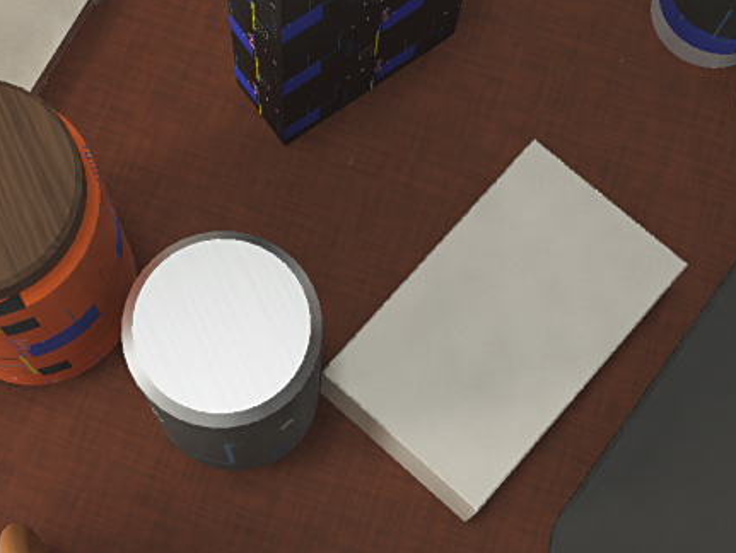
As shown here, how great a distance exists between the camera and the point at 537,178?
0.57 meters

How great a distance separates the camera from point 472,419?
545mm

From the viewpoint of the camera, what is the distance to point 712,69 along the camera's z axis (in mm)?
634

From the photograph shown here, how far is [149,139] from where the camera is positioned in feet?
2.02
